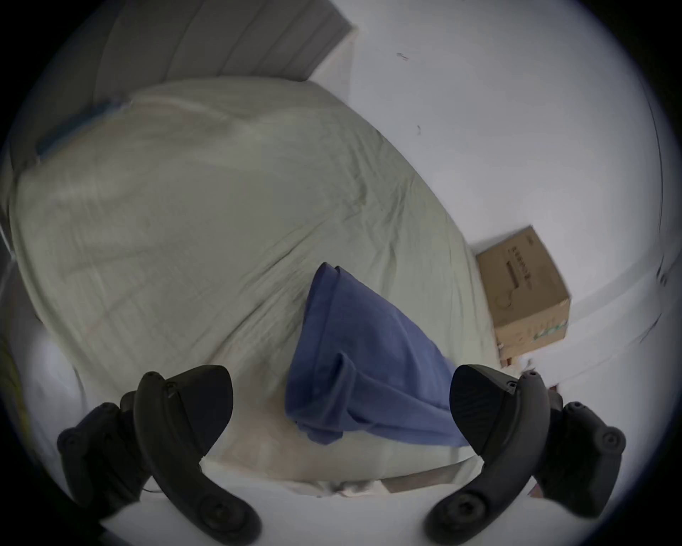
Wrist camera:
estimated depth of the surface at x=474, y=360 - 463 mm
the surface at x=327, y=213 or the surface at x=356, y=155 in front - the surface at x=327, y=213
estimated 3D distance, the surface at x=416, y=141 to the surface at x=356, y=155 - 649 mm
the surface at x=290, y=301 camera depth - 181 mm
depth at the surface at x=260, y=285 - 168 mm
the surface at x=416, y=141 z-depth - 849 mm
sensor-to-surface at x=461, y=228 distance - 1140 mm
